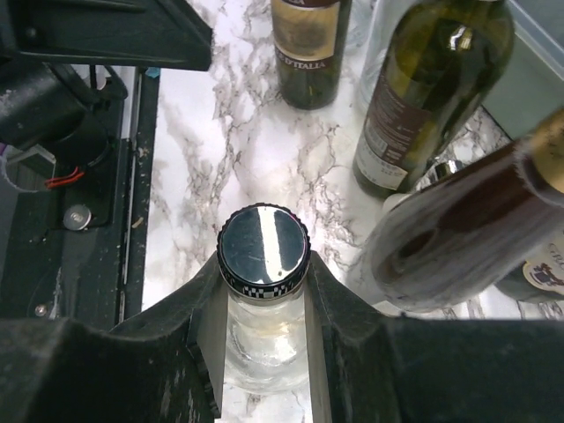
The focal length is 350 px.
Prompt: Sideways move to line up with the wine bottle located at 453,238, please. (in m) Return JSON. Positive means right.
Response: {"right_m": 0.078}

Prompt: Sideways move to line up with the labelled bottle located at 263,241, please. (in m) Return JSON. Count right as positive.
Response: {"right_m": -0.002}

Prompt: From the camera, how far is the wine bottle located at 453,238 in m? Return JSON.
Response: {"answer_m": 0.147}

